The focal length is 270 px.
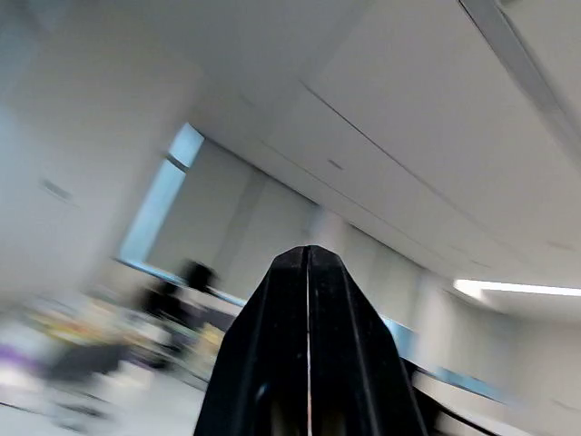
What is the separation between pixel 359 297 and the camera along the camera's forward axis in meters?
0.066

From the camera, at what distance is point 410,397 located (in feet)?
0.171
